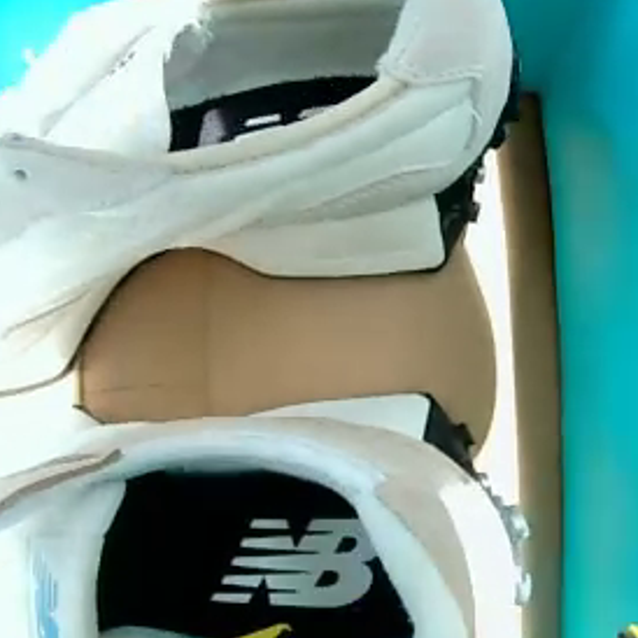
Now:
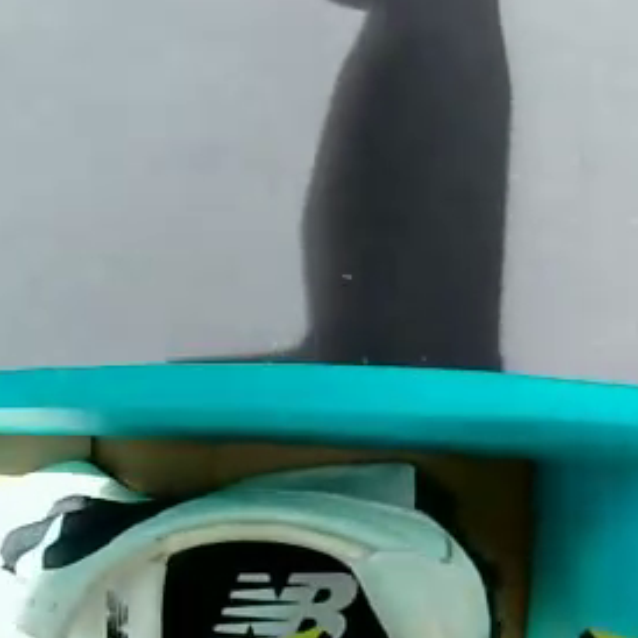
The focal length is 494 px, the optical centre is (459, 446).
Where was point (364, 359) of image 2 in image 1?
hidden
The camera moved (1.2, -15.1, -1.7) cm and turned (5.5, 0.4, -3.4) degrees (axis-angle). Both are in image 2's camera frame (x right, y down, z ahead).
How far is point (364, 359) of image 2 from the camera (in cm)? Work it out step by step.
Same point in image 1: hidden, so can't triangulate
Depth by eye ~ 21.8 cm
